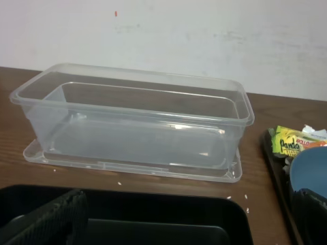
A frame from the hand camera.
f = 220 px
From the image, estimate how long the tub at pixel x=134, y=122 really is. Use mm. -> ~294 millimetres.
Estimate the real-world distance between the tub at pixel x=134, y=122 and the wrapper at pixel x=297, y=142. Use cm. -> ~25.4 centimetres.
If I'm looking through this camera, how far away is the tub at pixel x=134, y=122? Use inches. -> ~11.4 inches.
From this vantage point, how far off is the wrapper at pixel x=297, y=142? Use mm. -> ~351 millimetres.
